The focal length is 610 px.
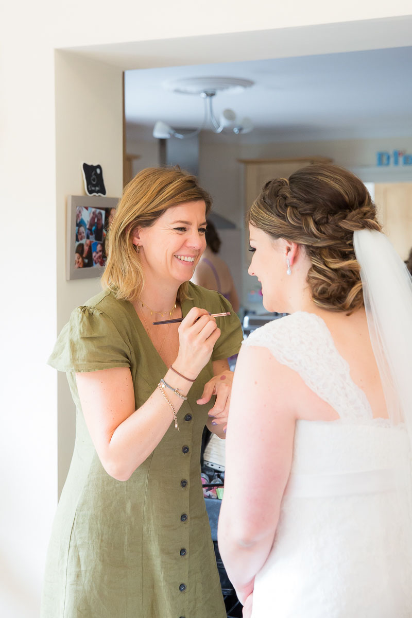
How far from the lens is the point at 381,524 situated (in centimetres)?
100

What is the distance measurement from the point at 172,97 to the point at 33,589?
13.3ft

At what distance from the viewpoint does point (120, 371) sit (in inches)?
51.6

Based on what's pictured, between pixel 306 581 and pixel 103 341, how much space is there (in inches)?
24.4

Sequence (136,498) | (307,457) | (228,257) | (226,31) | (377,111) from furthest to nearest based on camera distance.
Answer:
(228,257), (377,111), (226,31), (136,498), (307,457)

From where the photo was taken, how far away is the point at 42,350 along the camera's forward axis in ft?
6.62

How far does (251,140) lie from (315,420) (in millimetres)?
6439

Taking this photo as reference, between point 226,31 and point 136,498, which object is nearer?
point 136,498

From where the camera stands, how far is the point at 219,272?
421 cm

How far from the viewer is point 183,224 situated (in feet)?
4.70

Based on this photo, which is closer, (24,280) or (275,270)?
(275,270)

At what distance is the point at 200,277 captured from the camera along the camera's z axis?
413 centimetres

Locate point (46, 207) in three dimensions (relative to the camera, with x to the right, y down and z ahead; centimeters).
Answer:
(-52, -33, 197)

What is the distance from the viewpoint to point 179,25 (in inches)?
70.6

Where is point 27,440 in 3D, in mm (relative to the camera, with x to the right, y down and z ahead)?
(-599, 440, 2043)

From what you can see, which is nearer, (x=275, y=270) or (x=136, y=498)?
(x=275, y=270)

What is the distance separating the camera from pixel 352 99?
5.20m

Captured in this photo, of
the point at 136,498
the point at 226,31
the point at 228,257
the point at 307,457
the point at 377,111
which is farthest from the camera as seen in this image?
the point at 228,257

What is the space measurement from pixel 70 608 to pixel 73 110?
58.9 inches

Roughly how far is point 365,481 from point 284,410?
0.18 m

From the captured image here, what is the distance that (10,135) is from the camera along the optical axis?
1.99 meters

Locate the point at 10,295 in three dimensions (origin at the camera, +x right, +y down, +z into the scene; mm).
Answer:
(-655, -44, 2035)

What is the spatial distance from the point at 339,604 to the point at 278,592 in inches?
4.2
